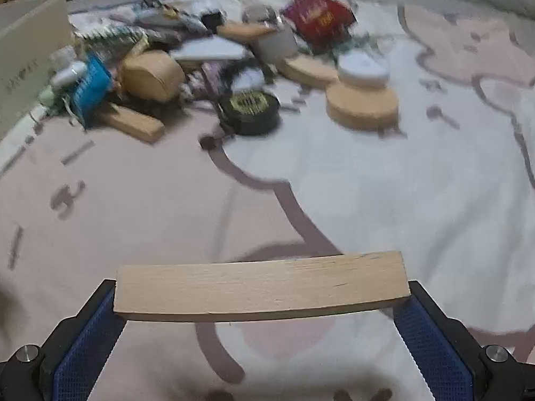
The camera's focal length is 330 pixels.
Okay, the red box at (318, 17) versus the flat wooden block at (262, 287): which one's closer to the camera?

That's the flat wooden block.

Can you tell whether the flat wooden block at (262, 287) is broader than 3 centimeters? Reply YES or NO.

NO

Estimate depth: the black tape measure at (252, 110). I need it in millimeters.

Around 261 millimeters.

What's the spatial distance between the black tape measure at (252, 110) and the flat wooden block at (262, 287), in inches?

That's roughly 7.4 inches.

